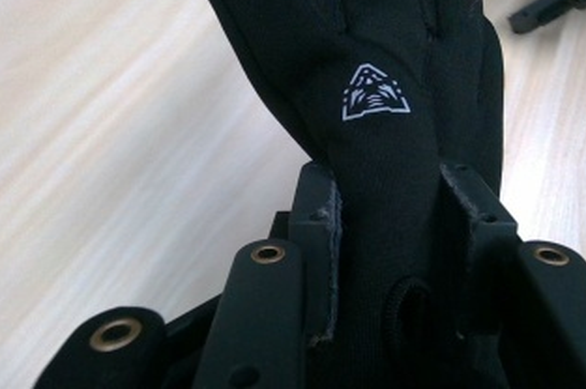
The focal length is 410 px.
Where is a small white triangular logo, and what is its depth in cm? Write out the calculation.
Position in the image: (377, 94)
Opposite edges: (343, 93), (399, 86)
Apparent size = √((399 - 343)² + (93 - 86)²) = 56 px
Real size ≈ 1.4 cm
Depth = focal length · real size / apparent size = 410 · 1.4 / 56 = 10.2 cm
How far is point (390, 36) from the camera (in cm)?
10.7
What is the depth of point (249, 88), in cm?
26.0
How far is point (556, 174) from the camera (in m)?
0.270
